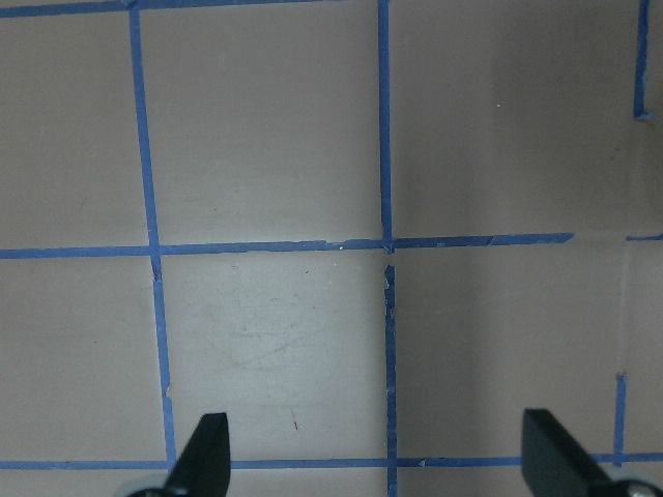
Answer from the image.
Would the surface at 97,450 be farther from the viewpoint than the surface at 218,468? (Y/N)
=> Y
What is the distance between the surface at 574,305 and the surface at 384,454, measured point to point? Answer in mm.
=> 251 millimetres
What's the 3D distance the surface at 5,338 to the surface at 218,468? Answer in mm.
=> 493 millimetres
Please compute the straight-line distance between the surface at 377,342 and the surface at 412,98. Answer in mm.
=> 246 millimetres
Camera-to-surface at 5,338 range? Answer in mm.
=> 509 millimetres
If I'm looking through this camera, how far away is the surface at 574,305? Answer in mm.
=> 487 millimetres
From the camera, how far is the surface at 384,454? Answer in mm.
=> 516 millimetres
